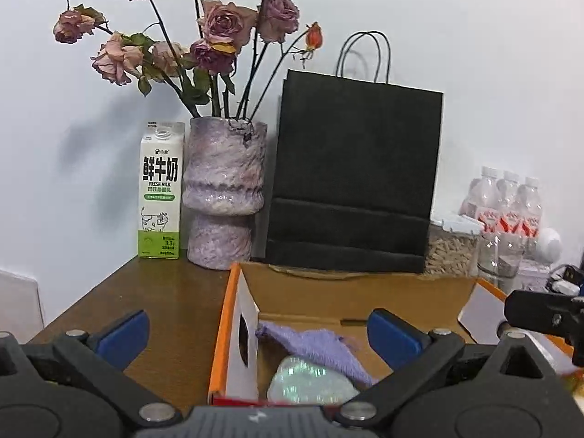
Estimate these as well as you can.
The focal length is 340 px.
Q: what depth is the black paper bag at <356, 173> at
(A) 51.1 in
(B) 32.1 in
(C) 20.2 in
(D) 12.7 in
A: C
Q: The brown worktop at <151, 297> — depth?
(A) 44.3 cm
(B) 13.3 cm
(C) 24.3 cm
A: A
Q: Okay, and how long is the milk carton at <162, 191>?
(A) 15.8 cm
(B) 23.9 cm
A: B
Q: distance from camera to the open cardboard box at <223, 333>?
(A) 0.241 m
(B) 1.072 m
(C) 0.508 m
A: A
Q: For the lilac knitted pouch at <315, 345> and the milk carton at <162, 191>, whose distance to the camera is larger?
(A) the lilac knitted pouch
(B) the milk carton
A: B
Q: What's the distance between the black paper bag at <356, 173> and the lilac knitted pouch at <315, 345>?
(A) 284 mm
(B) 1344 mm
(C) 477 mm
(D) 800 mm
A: A
